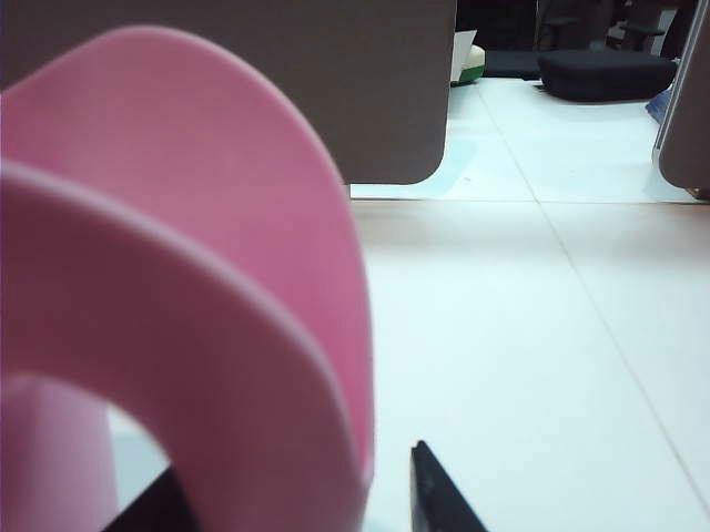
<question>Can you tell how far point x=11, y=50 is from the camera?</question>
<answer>439 mm.</answer>
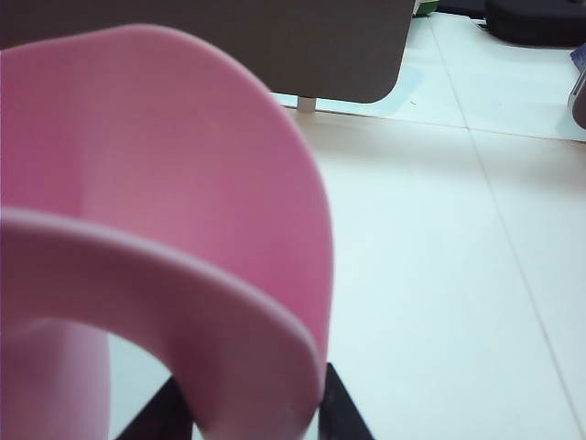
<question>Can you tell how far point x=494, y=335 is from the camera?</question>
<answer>286 mm.</answer>
